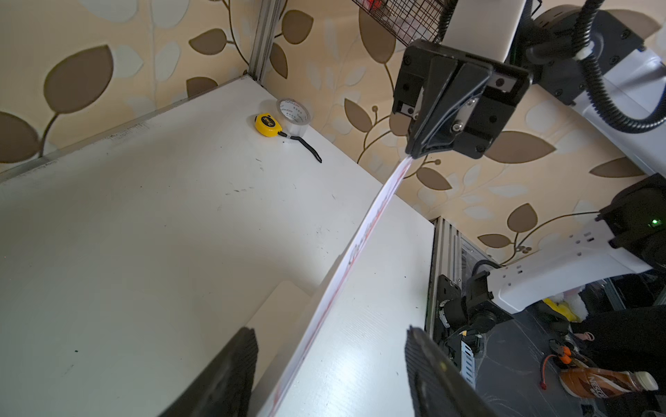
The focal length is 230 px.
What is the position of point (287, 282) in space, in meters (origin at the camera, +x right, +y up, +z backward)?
(-0.082, -0.125, -0.421)

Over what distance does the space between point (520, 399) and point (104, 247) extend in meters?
0.862

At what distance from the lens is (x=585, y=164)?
0.545 metres

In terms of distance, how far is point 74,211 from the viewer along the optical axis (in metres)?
0.334

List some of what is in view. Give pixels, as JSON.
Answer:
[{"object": "rack", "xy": [280, 306]}]

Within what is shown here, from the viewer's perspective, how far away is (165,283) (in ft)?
1.113

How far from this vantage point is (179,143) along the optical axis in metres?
0.466

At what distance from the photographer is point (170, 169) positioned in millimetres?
431

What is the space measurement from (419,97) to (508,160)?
53.6cm

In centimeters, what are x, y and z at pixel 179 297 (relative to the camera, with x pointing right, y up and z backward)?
(-22.3, -12.1, -33.8)

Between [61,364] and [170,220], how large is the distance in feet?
0.642

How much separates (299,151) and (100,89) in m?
0.379

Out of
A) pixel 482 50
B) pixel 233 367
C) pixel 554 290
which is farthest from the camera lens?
pixel 554 290

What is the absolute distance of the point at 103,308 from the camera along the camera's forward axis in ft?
0.971

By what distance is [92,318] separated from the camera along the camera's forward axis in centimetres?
28.7

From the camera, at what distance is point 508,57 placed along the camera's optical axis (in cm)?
21.9

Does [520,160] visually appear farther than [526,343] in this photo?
No
